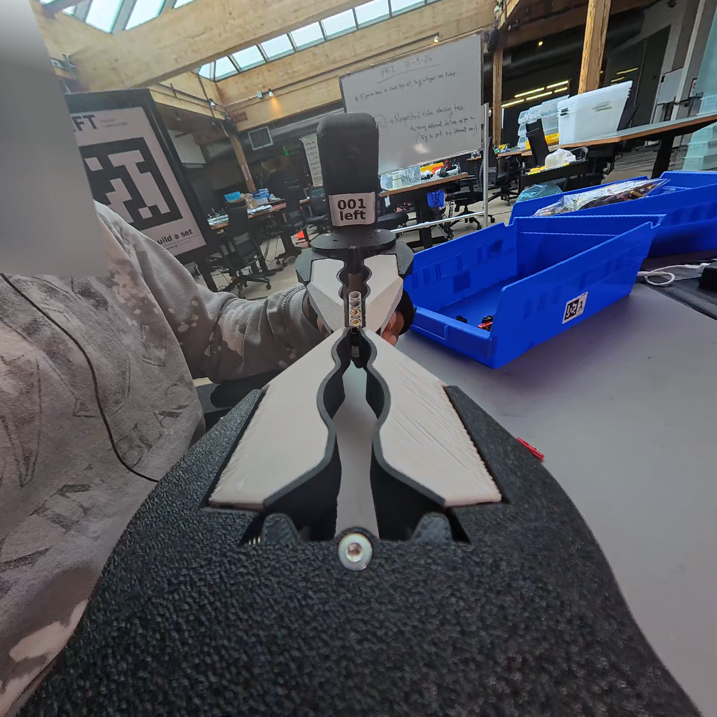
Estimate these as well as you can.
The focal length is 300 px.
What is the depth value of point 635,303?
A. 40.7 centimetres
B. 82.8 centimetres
A.
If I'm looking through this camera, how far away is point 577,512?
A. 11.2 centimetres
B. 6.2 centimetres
B.
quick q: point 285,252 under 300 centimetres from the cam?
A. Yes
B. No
B.
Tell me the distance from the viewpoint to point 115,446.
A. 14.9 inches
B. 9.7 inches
B.
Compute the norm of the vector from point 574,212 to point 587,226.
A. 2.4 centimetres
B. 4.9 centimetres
B.
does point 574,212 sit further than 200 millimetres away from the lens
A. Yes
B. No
A.
